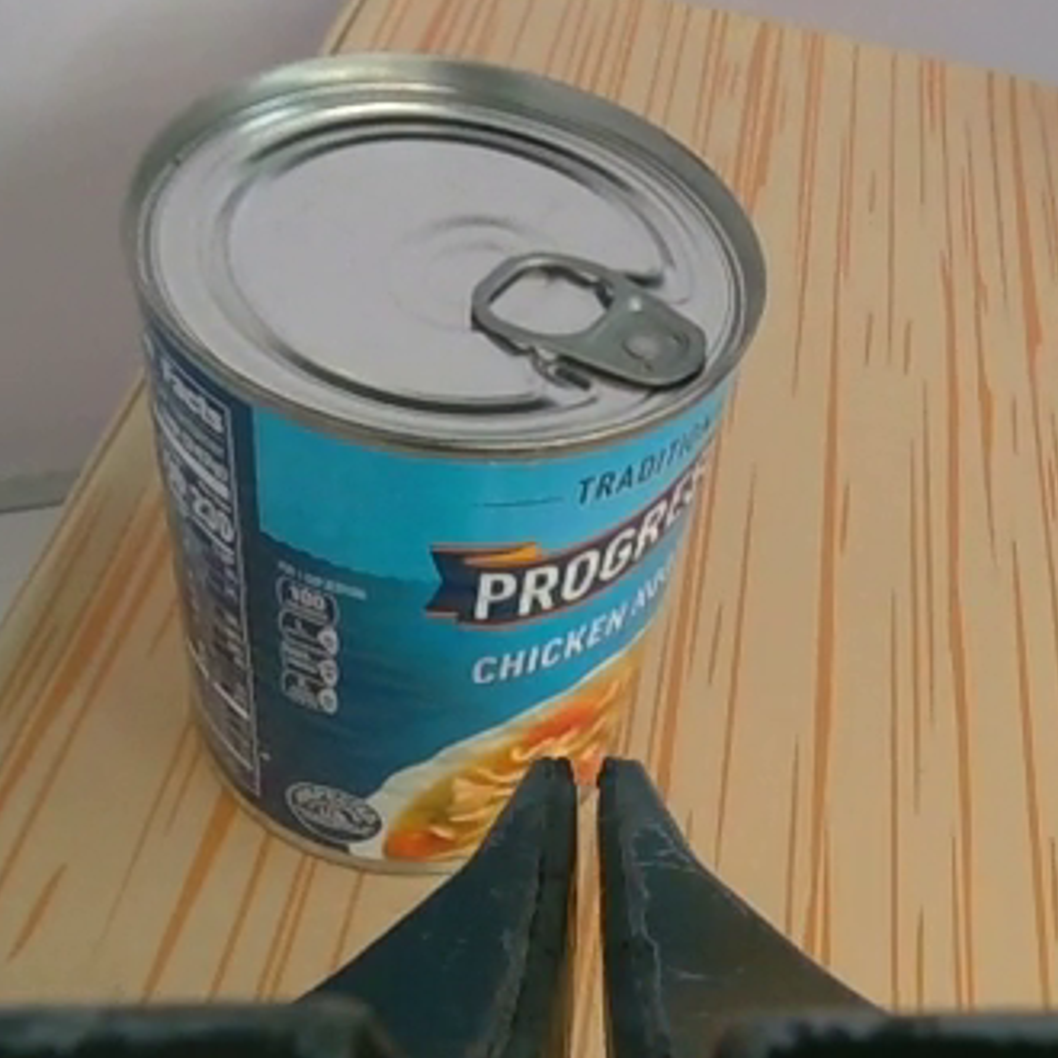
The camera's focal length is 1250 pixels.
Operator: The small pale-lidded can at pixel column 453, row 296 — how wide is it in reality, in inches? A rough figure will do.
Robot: 3 in.
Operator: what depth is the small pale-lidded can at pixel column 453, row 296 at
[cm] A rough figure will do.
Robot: 16 cm.
